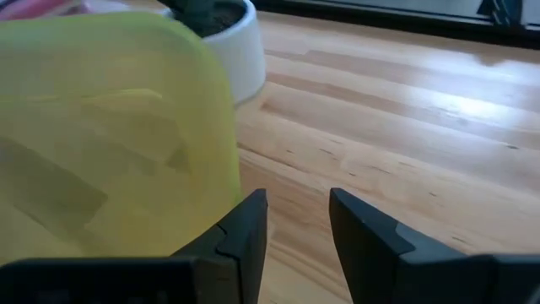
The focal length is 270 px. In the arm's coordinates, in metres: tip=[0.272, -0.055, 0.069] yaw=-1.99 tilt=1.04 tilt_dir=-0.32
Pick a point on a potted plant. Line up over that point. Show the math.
Potted plant: at (220, 19)
Where the gripper would land: (313, 263)
Offset right in the image ~ -0.064 m
Offset up in the image ~ 0.195 m
Image right, in the arm's axes = (cos(yaw), sin(yaw)) = (cos(-1.99), sin(-1.99)) = (-0.407, -0.913)
Image up, in the arm's axes = (-sin(yaw), cos(yaw)) = (0.913, -0.407)
Move = offset right * image right + offset up * image up = -0.064 * (-0.407, -0.913) + 0.195 * (0.913, -0.407) = (0.204, -0.021) m
Goal = tip + move = (0.272, -0.055) + (0.204, -0.021) = (0.476, -0.076) m
Distance to move = sqrt(0.204**2 + (-0.021)**2) = 0.205 m
Lined up already (within 0.02 m)? 0.205 >= 0.02, so no
